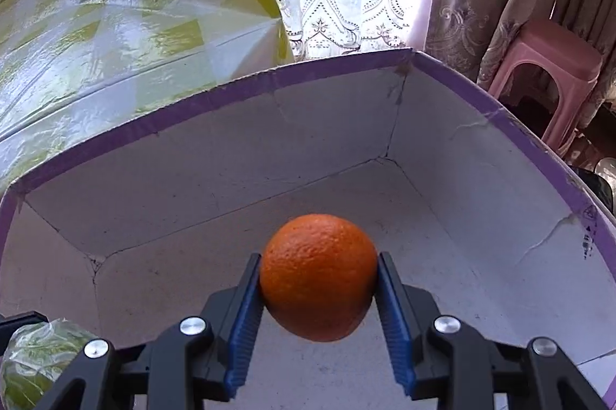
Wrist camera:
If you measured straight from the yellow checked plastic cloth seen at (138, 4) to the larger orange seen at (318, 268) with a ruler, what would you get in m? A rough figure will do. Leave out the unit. 0.37
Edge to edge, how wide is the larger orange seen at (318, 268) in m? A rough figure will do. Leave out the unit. 0.04
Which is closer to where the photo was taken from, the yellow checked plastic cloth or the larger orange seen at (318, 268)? larger orange
